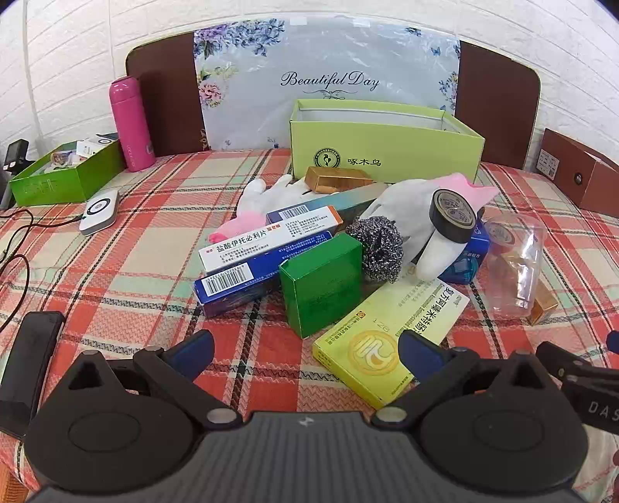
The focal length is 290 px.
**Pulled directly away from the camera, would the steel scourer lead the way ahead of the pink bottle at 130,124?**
No.

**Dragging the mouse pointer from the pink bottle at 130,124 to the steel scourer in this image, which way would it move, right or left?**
Right.

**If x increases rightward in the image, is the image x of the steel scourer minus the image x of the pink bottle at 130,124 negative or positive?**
Positive.

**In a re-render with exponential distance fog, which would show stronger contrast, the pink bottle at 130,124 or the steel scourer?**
The steel scourer.

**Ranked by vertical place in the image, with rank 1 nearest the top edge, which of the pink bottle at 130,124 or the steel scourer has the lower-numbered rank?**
The pink bottle.

